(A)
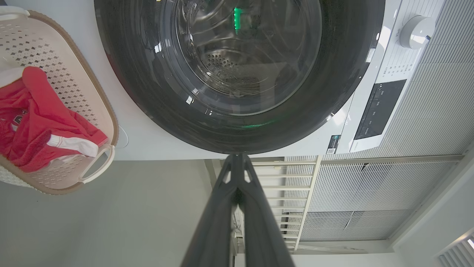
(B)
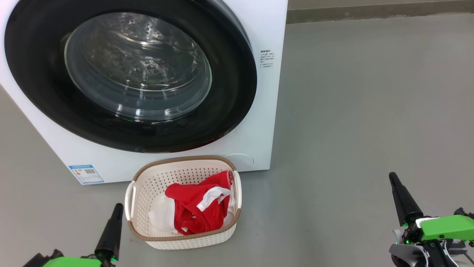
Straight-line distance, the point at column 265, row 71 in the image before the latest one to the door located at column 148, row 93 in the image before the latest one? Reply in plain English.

Around 0.269 metres.

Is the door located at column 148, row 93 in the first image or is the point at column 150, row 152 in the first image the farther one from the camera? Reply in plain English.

The point at column 150, row 152 in the first image is further away.

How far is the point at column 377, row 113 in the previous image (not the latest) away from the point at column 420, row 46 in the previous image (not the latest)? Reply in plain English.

Close to 0.150 metres.

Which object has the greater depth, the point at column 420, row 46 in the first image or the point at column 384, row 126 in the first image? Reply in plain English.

The point at column 384, row 126 in the first image, it's more distant.

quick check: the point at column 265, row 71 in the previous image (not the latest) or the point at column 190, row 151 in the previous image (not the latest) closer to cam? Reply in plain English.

The point at column 265, row 71 in the previous image (not the latest) is in front.

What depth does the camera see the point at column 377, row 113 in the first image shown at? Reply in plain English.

I'd estimate 0.404 metres.

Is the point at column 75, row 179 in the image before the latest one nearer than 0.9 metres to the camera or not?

Yep.

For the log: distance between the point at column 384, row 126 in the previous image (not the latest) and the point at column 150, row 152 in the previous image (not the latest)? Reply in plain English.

It comes to 0.607 metres.

